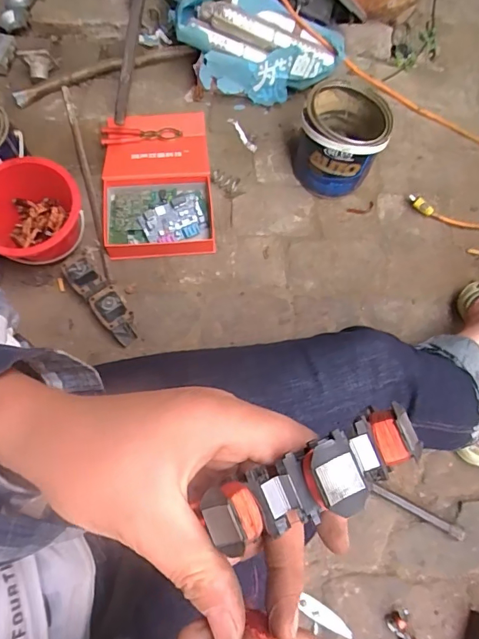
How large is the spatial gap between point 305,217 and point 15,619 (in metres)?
0.779

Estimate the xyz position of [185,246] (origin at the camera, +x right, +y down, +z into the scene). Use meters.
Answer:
(-0.105, -0.140, 0.852)

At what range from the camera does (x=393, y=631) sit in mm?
646

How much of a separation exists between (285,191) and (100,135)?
0.418 metres

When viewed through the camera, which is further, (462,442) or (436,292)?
(436,292)

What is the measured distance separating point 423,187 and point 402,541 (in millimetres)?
670

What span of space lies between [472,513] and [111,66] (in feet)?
3.751

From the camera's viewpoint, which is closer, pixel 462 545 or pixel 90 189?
pixel 462 545

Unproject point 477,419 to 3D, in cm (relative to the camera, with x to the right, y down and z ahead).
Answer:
(30.5, 12.8, 56.7)

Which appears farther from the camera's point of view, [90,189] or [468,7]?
[468,7]

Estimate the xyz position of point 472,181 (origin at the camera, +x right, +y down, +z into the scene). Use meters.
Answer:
(0.481, -0.284, 0.912)

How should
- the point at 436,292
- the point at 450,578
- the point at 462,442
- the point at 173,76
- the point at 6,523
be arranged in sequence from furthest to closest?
1. the point at 173,76
2. the point at 436,292
3. the point at 450,578
4. the point at 462,442
5. the point at 6,523

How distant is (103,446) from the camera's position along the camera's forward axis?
0.176 meters

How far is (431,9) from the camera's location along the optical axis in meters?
1.053

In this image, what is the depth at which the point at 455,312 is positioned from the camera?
819mm

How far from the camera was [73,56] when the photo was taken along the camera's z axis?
1.066m

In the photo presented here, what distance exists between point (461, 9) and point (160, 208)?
2.878 ft

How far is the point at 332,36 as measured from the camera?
90.3cm

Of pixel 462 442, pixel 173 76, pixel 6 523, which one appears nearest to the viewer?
pixel 6 523

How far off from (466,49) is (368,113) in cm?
39.5

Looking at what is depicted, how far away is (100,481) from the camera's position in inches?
6.79

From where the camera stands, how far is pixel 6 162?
786 mm

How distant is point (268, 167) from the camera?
3.064 ft
